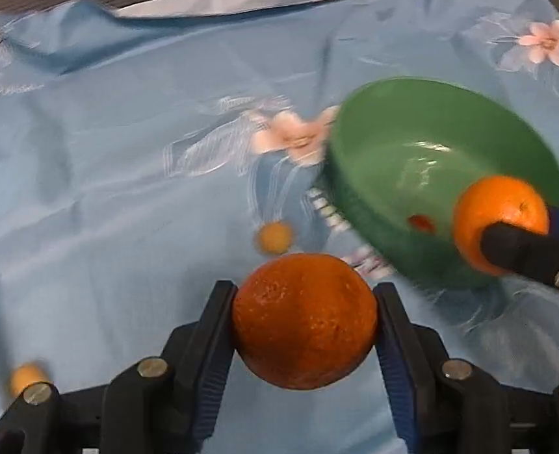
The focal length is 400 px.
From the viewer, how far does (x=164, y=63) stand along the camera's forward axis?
47.5 centimetres

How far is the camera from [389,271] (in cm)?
26.3

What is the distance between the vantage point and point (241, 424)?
0.747ft

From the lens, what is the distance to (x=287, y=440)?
221 mm

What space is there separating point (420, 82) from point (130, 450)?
1.221 feet

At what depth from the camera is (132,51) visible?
0.499 meters

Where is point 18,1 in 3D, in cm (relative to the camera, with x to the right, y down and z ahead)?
(-35.2, -28.2, 37.6)

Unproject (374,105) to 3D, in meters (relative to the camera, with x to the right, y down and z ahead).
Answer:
(0.084, -0.108, 0.338)

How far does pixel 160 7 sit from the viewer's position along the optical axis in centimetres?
48.3

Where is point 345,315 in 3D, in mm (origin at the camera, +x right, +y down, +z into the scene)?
(17, 23, 99)

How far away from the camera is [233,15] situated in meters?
0.544

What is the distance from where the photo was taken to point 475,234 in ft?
0.493

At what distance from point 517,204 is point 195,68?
1.406 feet

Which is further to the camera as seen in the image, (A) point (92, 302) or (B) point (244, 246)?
(B) point (244, 246)

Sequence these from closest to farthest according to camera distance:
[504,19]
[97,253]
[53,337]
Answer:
[53,337] → [97,253] → [504,19]

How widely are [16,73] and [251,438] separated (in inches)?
20.34

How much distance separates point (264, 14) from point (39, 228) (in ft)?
1.533

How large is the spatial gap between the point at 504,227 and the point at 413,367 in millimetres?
88

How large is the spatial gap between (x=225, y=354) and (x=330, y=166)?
23.0 cm

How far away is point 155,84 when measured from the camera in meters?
0.444

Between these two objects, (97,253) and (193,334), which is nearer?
(193,334)

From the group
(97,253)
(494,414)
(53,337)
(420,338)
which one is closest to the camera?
(494,414)

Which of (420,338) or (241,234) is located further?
(241,234)
